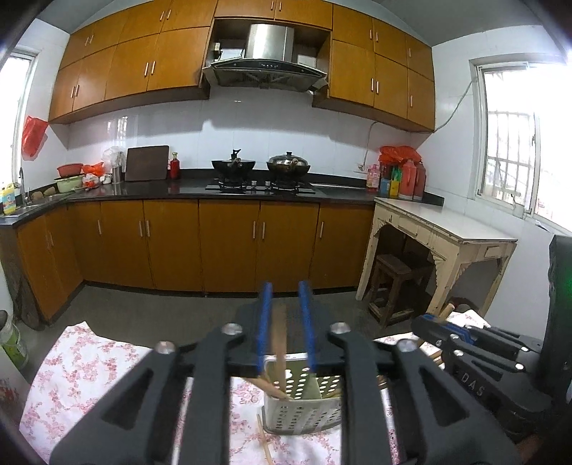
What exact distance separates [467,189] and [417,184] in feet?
1.641

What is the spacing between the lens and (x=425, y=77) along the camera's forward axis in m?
1.349

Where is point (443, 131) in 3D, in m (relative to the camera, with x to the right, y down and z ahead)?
(1.435, -0.926, 1.445)

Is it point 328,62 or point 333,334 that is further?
point 328,62

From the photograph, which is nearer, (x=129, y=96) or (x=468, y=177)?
(x=129, y=96)

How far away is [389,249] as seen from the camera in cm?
157.3

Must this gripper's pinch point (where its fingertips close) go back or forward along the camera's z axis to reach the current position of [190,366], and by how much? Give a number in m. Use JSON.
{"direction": "back", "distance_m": 0.062}

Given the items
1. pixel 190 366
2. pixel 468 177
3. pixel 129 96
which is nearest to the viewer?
pixel 190 366

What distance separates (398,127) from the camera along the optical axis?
1.846m

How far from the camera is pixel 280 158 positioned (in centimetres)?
148.6

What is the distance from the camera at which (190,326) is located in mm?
1184

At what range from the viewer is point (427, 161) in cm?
172.5

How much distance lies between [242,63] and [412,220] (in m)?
1.402

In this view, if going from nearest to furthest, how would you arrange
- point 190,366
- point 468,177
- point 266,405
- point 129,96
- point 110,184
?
1. point 190,366
2. point 266,405
3. point 129,96
4. point 468,177
5. point 110,184

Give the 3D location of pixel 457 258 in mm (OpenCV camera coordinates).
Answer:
(732, 105, 720)

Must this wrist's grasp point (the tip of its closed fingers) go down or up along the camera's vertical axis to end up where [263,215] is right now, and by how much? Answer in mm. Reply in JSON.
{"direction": "up", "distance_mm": 145}

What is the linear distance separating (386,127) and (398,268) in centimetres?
146.3

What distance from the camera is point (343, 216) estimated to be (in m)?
1.451

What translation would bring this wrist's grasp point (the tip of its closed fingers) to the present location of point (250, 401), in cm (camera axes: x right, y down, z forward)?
(-5.9, 25.1, 16.1)

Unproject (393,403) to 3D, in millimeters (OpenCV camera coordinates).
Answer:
(40, 63, 56)

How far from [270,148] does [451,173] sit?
63.01 inches

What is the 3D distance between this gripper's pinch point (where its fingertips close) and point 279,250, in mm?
1328

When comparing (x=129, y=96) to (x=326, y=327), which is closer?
(x=326, y=327)

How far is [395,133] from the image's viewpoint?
187.7 cm

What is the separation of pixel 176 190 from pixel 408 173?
71.49 inches

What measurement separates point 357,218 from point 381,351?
1.479 meters

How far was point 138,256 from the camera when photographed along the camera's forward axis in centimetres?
127.9
